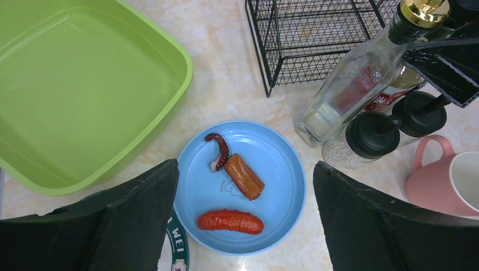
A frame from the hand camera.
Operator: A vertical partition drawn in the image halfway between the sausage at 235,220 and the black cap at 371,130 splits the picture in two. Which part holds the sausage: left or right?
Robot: Left.
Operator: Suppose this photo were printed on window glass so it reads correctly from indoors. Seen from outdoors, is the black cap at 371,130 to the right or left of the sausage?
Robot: Left.
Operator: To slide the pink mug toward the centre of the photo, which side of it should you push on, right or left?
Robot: Right.
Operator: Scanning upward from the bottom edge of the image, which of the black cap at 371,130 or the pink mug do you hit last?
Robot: The black cap.
